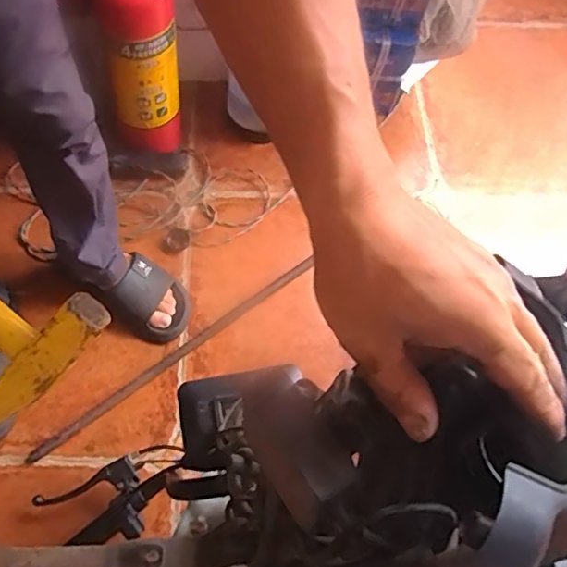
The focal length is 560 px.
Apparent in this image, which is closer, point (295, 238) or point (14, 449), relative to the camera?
point (14, 449)

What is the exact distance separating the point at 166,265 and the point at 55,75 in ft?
1.591

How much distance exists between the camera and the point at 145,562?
470 mm

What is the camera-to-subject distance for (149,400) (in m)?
0.916

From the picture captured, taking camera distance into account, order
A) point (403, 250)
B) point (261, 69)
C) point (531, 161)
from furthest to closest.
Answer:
point (531, 161), point (261, 69), point (403, 250)

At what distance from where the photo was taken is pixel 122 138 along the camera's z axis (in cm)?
105.9

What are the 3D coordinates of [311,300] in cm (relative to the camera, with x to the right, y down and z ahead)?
(4.7, 2.8, 105.7)

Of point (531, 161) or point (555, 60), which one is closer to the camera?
point (531, 161)

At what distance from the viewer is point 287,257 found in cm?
106.8

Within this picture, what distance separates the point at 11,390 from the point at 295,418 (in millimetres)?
176

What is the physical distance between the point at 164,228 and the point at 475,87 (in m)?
0.795

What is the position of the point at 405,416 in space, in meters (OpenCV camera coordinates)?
(0.055, 0.060, 0.275)

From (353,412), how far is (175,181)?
0.753 meters

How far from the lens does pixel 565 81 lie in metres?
1.296

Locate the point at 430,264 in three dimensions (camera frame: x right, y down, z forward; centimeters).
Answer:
(6.1, -0.9, 24.8)

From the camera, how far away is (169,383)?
0.932 m

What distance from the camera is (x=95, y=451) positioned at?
2.862 feet

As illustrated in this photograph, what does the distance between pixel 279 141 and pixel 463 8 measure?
96.8 cm

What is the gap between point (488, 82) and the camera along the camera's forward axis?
131.8cm

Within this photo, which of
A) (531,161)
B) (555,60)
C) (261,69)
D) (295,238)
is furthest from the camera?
(555,60)

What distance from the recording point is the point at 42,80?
539 millimetres

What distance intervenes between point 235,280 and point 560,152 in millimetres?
710
